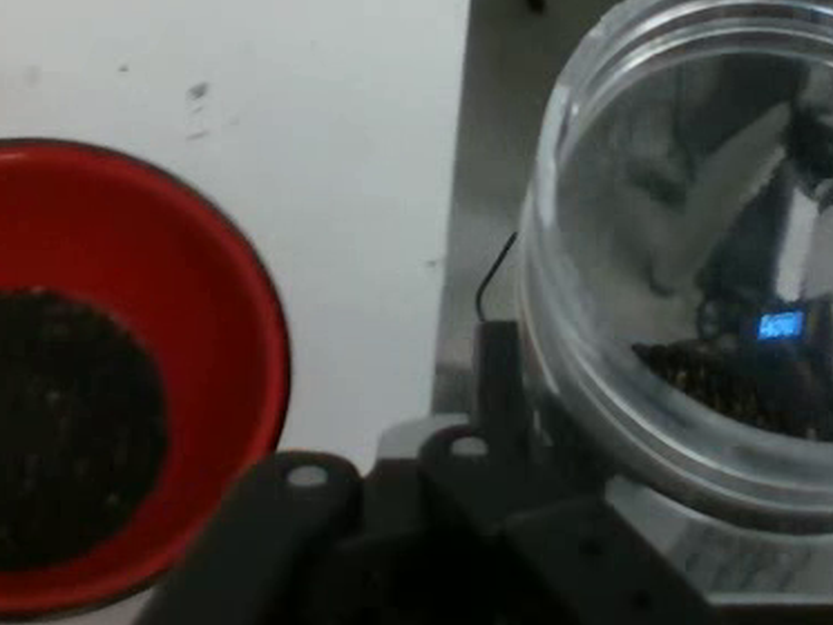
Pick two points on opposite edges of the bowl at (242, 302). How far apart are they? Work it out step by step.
Actual span ~ 15.1 cm
Edges: (41, 141), (41, 614)
Span in the image = 614 - 141 = 473 px
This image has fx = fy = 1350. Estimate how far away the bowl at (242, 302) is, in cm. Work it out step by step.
Distance = focal length * actual span / span in the image = 1350 * 15.1 / 473 = 43.1 cm
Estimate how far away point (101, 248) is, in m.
0.47
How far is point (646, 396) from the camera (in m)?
0.15
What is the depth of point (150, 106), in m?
0.53
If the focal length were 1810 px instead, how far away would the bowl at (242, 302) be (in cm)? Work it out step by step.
Distance = focal length * actual span / span in the image = 1810 * 15.1 / 473 = 57.8 cm
